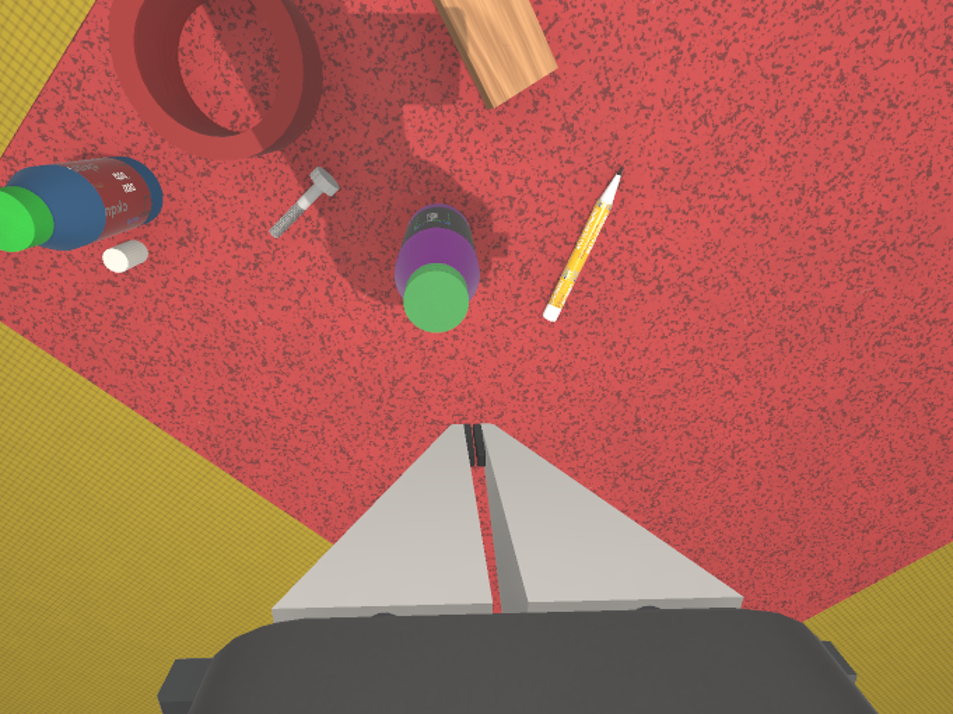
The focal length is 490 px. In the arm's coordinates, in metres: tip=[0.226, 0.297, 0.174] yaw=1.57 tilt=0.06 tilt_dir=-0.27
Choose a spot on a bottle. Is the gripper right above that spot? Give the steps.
Bottle: pixel (437, 259)
Where the gripper would land: (460, 311)
Error right in the image ≈ -0.011 m
Error up in the image ≈ 0.019 m
Image right, in the arm's axes = (cos(yaw), sin(yaw)) = (cos(1.57), sin(1.57)) = (0.001, 1.000)
Image up, in the arm's axes = (-sin(yaw), cos(yaw)) = (-1.000, 0.001)
Move = error right × image right + error up × image up = -0.011 × (0.001, 1.000) + 0.019 × (-1.000, 0.001) = (-0.019, -0.011) m
Target = tip + move = (0.226, 0.297) + (-0.019, -0.011) = (0.207, 0.286) m
Length of the move = √((-0.019)² + (-0.011)²) = 0.022 m
Lined up (within 0.02 m)? 0.022 ≥ 0.02, so no
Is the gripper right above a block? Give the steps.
Block: pixel (489, 23)
Where the gripper would land: (460, 311)
Error right in the image ≈ 0.017 m
Error up in the image ≈ 0.127 m
Image right, in the arm's axes = (cos(yaw), sin(yaw)) = (cos(1.57), sin(1.57)) = (0.001, 1.000)
Image up, in the arm's axes = (-sin(yaw), cos(yaw)) = (-1.000, 0.001)
Move = error right × image right + error up × image up = 0.017 × (0.001, 1.000) + 0.127 × (-1.000, 0.001) = (-0.127, 0.017) m
Target = tip + move = (0.226, 0.297) + (-0.127, 0.017) = (0.099, 0.314) m
Length of the move = √((-0.127)² + 0.017²) = 0.128 m
Lined up (within 0.02 m)? 0.128 ≥ 0.02, so no
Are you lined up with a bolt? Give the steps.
Bolt: pixel (307, 199)
Where the gripper would land: (460, 311)
Error right in the image ≈ -0.098 m
Error up in the image ≈ 0.032 m
Image right, in the arm's axes = (cos(yaw), sin(yaw)) = (cos(1.57), sin(1.57)) = (0.001, 1.000)
Image up, in the arm's axes = (-sin(yaw), cos(yaw)) = (-1.000, 0.001)
Move = error right × image right + error up × image up = -0.098 × (0.001, 1.000) + 0.032 × (-1.000, 0.001) = (-0.032, -0.098) m
Target = tip + move = (0.226, 0.297) + (-0.032, -0.098) = (0.194, 0.199) m
Length of the move = √((-0.032)² + (-0.098)²) = 0.103 m
Lined up (within 0.02 m)? 0.103 ≥ 0.02, so no
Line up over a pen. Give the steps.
Pen: pixel (582, 249)
Where the gripper would land: (460, 311)
Error right in the image ≈ 0.089 m
Error up in the image ≈ -0.004 m
Image right, in the arm's axes = (cos(yaw), sin(yaw)) = (cos(1.57), sin(1.57)) = (0.001, 1.000)
Image up, in the arm's axes = (-sin(yaw), cos(yaw)) = (-1.000, 0.001)
Move = error right × image right + error up × image up = 0.089 × (0.001, 1.000) + (-0.004) × (-1.000, 0.001) = (0.004, 0.089) m
Target = tip + move = (0.226, 0.297) + (0.004, 0.089) = (0.230, 0.386) m
Length of the move = √(0.004² + 0.089²) = 0.089 m
Lined up already (within 0.02 m)? 0.089 ≥ 0.02, so no
